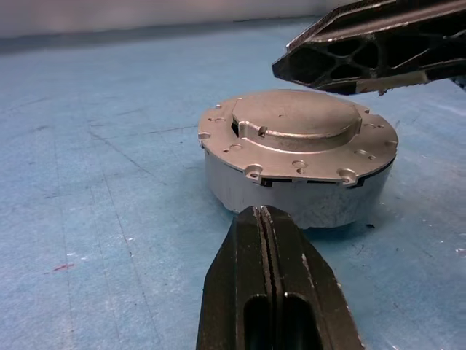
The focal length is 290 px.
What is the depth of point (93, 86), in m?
0.304
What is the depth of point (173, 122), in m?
0.237
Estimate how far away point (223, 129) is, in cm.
14.1
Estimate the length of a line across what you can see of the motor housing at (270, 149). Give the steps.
Real size ~ 8.7 cm
Endpoints: (198, 133), (386, 177)
Size in the image = sqrt((386 - 198)**2 + (177 - 133)**2) = 193 px
